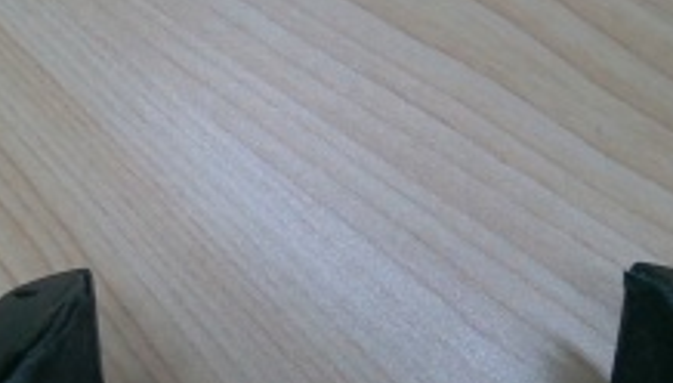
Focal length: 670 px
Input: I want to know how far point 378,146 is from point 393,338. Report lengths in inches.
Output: 1.5 inches.
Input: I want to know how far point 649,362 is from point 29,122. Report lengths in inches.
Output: 4.4 inches.
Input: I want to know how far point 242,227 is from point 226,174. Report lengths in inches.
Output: 0.5 inches.
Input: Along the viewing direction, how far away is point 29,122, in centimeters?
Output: 12.7 centimeters.
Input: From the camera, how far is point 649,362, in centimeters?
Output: 8.2 centimeters.
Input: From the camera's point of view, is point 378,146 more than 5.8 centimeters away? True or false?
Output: True.
